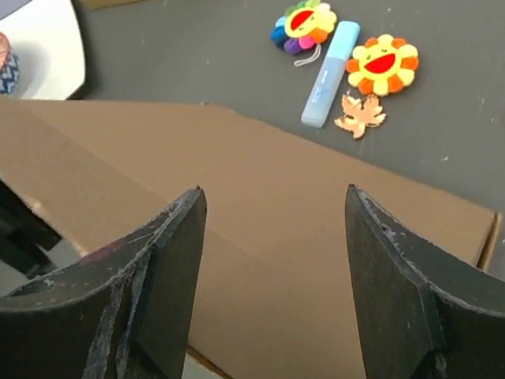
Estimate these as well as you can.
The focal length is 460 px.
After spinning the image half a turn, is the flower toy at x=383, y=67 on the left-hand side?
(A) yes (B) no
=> A
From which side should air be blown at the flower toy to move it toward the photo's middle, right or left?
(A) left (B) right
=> B
